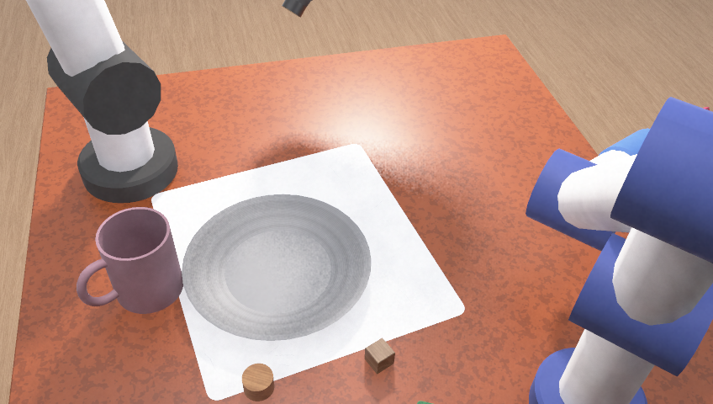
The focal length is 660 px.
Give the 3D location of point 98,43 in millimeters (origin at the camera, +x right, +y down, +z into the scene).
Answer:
(-281, -173, 719)

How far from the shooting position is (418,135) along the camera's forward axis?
972mm

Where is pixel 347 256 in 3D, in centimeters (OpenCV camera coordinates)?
(-1.1, 6.5, 79.0)

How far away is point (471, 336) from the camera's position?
73.0 centimetres

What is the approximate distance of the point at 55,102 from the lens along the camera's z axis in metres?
1.003

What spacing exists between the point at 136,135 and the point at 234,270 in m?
0.214

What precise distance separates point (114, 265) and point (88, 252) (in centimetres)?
13.9

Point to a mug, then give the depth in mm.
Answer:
(138, 275), 691 mm

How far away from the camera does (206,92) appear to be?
1032mm

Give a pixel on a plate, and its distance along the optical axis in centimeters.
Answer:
(276, 267), 78.5 centimeters

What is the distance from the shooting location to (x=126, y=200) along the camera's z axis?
850mm

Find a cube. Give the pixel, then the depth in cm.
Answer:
[379, 355], 68.3 cm

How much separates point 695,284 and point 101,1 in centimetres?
63.0

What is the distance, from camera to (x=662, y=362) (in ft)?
1.673

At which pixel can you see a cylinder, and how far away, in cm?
[258, 382], 66.0 cm

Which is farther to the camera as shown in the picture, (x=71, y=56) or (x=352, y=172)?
(x=352, y=172)

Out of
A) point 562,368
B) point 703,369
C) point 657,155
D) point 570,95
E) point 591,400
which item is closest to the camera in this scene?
point 657,155

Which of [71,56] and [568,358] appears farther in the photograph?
[71,56]

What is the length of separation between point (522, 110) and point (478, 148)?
12.2 centimetres

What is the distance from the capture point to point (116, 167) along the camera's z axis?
842 mm

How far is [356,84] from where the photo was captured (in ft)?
3.468
